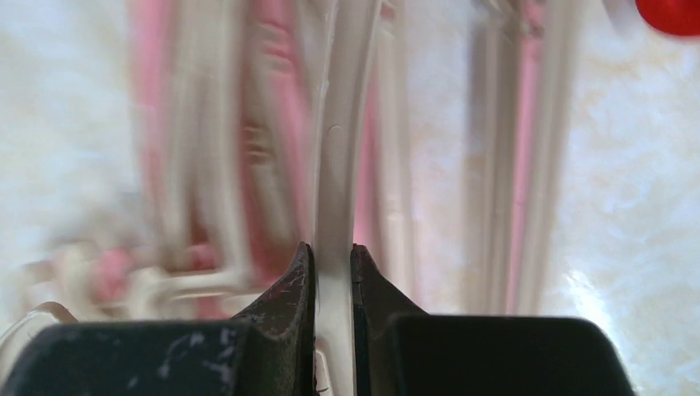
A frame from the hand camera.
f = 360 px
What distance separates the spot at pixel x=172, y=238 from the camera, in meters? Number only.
0.23
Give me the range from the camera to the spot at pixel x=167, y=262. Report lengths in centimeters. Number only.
24
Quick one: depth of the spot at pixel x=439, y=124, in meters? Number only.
0.20
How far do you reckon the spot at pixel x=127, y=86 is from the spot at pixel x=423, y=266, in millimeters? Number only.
221
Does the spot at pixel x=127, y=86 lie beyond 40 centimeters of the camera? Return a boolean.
False
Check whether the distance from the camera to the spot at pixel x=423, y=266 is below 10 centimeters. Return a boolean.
False
